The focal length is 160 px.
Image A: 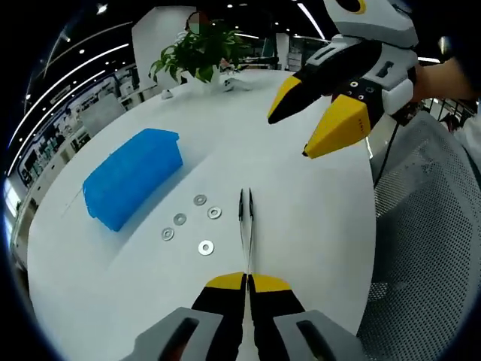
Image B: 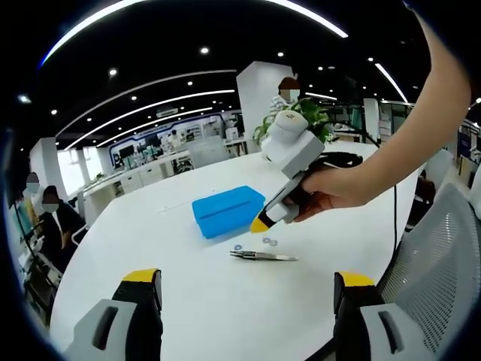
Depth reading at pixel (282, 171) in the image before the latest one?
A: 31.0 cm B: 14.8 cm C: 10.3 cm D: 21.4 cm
D
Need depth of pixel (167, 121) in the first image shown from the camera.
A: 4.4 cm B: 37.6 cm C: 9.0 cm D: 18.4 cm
B
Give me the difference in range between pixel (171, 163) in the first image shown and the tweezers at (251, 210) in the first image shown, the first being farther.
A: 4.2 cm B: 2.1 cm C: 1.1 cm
A
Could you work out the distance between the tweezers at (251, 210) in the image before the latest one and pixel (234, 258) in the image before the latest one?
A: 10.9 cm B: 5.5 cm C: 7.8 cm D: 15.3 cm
B
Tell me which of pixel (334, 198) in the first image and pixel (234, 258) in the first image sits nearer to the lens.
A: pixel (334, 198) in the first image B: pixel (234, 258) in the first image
B
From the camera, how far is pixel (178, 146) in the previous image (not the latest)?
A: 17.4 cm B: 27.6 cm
B
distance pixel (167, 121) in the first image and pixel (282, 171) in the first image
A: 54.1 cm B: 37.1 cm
B
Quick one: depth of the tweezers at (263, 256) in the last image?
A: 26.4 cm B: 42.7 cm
A
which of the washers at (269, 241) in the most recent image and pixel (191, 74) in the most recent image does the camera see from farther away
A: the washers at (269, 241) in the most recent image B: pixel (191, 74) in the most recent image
B
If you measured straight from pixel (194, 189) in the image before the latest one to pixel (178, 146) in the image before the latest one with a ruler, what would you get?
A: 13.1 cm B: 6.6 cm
A
